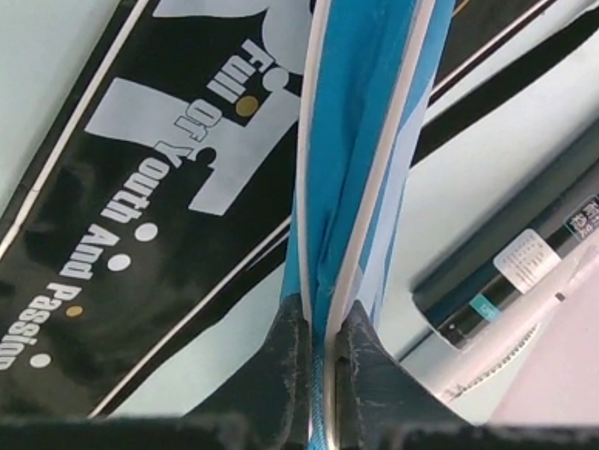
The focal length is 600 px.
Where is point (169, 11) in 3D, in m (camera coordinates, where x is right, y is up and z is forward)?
(-0.052, 0.086, 0.247)

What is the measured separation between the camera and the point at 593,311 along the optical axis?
77.2 centimetres

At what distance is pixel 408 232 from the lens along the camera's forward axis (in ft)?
1.578

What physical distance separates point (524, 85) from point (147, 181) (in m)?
0.261

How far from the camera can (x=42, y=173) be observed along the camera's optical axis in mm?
272

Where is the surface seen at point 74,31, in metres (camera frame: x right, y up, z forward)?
(-0.089, 0.076, 0.245)

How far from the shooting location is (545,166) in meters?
0.512

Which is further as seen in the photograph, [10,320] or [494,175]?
[494,175]

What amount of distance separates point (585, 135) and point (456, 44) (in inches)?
8.76

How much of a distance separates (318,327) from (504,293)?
42.5cm

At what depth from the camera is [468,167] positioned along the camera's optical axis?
45.7 centimetres

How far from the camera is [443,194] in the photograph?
0.466 metres

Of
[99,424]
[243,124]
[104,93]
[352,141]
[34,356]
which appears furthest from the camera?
[34,356]

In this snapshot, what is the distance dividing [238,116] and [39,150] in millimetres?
93

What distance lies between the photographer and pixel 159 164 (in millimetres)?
301

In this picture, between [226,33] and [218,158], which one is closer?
[226,33]

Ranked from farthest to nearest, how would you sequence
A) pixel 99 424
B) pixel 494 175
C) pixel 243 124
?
pixel 494 175
pixel 243 124
pixel 99 424

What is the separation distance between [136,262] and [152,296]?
32mm

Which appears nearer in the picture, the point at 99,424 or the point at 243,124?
the point at 99,424

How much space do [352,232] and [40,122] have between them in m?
0.198

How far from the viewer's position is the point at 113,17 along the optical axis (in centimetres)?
24.6

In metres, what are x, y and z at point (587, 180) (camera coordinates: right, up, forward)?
(0.238, 0.037, 0.484)

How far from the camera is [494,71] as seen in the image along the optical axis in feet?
1.285
